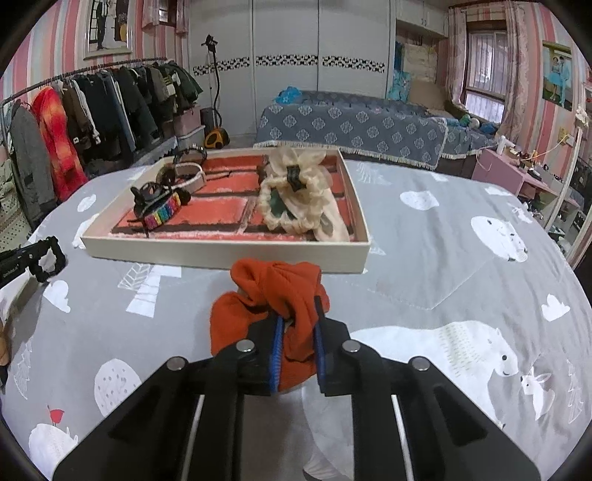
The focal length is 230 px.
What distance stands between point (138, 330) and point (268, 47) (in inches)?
140.76

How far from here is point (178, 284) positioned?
18.6 cm

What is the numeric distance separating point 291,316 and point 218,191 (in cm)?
26.1

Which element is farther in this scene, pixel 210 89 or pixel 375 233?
pixel 210 89

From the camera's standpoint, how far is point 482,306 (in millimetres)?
151

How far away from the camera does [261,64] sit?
8.226 ft

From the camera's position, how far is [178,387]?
0.05 m

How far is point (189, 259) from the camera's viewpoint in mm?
194

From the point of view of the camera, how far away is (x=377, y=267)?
199 mm

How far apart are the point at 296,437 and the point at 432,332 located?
0.12 meters

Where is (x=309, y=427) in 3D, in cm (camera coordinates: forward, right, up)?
(10.2, 0.8, -10.9)

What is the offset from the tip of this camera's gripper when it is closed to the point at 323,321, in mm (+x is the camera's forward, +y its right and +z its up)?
(-34, 11, 2)

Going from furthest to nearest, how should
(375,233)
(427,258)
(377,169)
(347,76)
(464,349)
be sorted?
1. (347,76)
2. (377,169)
3. (375,233)
4. (427,258)
5. (464,349)

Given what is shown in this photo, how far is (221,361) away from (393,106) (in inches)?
132.46

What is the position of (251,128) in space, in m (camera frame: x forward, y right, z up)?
(3.154, -0.693, 1.759)

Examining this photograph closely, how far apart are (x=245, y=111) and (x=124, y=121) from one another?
219.1 cm

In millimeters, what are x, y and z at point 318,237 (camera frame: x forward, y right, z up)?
(221, 21, 5)

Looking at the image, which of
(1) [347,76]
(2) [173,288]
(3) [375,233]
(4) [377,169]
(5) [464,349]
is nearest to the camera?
(5) [464,349]

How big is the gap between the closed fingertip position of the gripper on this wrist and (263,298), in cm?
2.7

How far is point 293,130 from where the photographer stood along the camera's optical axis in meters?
1.33

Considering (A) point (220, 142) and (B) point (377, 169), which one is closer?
(B) point (377, 169)

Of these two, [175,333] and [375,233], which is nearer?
[175,333]

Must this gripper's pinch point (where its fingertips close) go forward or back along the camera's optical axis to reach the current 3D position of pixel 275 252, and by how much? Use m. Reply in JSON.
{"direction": "forward", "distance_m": 0.052}

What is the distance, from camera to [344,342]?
3.10 inches

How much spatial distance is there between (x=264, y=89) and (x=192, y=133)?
4.090 ft

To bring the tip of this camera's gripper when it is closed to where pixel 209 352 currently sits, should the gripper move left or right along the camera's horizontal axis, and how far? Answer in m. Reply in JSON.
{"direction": "left", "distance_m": 0.063}

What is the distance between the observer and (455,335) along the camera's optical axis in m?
0.14
